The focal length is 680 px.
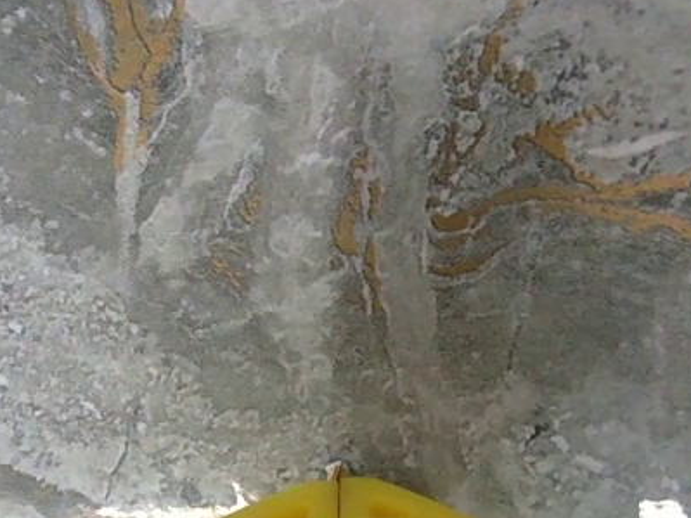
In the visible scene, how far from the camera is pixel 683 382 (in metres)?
0.086

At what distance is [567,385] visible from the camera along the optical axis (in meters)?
0.088

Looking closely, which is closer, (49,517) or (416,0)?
(416,0)

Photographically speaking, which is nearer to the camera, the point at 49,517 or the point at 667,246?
the point at 667,246

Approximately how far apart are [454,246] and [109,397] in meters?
0.054

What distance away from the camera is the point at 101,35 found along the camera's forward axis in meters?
0.088

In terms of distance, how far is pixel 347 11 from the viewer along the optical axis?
0.272 feet

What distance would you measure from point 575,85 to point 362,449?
0.055 m

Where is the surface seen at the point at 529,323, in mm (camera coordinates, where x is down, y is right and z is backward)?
(8, 23, -87)

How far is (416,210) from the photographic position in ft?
0.283

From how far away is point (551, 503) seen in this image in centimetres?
9.2

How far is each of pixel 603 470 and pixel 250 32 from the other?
0.240ft

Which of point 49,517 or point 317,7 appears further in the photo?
point 49,517

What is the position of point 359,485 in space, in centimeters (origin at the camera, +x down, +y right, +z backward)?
(2.9, 0.2, -8.7)

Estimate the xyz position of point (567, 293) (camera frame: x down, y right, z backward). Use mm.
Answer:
(4, 28, -86)

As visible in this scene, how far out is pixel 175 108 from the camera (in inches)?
3.47

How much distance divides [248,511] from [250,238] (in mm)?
34

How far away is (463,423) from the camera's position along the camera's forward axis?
0.299 feet

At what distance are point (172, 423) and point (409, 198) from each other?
47mm

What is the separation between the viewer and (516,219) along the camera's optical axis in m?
0.085

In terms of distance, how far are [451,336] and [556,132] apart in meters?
0.029
